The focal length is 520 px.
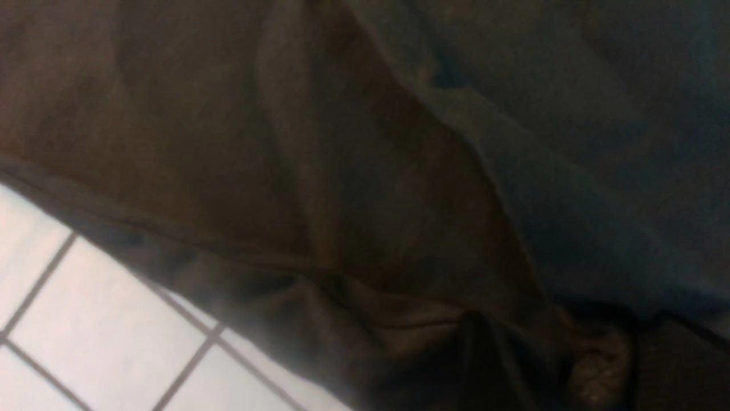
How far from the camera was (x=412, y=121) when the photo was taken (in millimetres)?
131

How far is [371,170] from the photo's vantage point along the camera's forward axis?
0.434ft

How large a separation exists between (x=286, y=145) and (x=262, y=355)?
0.057 metres

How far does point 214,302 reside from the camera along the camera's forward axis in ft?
0.443

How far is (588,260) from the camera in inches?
4.80

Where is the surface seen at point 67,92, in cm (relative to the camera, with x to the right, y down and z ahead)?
(-8.3, -3.3, 13.9)

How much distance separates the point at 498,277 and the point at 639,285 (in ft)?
0.103

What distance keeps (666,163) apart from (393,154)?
2.54 inches

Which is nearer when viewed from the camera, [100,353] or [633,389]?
[633,389]

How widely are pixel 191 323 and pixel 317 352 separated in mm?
39

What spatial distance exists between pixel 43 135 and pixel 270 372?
3.49 inches

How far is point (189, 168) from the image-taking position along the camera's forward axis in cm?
13.7

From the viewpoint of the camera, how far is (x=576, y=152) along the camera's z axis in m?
0.124

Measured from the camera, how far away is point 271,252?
134 millimetres

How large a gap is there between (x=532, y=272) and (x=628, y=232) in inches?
0.92

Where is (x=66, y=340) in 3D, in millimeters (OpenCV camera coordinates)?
(-88, 36, 148)

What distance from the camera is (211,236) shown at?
13.6cm

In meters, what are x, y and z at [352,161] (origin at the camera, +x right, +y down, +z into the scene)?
(-0.006, -0.014, 0.132)

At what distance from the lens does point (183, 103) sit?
0.448ft
